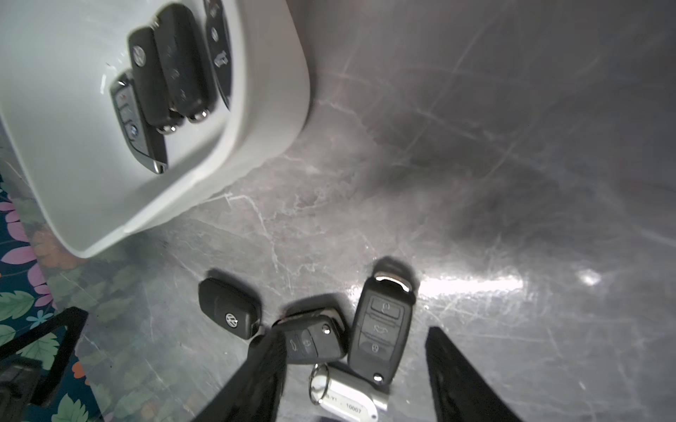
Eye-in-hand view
the black car key at (x=381, y=326) measured width: 1.3 inches
the black car key at (x=381, y=326) length estimate: 2.8 inches
